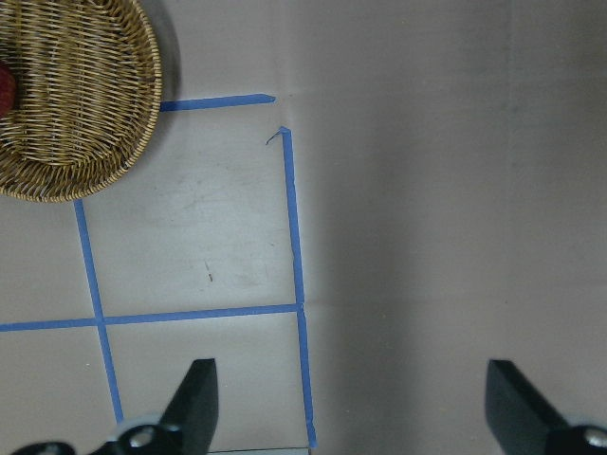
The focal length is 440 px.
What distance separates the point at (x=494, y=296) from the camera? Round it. 51 centimeters
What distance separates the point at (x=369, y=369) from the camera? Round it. 53 centimeters
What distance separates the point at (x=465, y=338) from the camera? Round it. 52 centimeters
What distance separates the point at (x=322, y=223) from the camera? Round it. 49 centimeters
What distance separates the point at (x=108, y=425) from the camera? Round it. 54 centimeters
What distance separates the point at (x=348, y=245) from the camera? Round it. 49 centimeters
